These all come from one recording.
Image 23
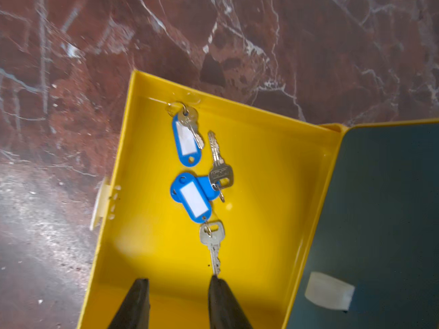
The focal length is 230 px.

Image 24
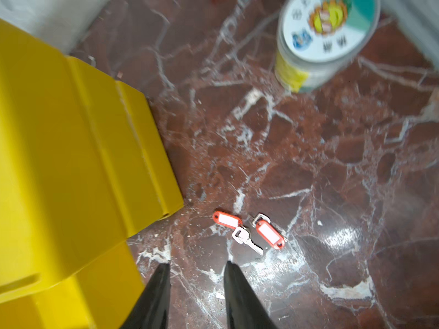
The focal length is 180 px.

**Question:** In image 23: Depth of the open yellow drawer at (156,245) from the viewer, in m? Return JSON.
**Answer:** {"answer_m": 0.216}

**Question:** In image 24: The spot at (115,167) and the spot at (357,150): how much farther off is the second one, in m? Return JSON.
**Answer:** {"answer_m": 0.080}

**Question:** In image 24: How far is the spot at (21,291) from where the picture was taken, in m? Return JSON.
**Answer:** {"answer_m": 0.111}

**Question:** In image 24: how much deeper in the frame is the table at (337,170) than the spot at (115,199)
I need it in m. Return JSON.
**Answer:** {"answer_m": 0.099}

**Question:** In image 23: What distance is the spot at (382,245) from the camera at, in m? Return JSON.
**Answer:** {"answer_m": 0.132}

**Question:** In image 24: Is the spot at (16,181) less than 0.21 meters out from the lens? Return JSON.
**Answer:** {"answer": true}

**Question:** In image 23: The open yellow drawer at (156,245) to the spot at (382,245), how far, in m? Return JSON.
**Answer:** {"answer_m": 0.170}

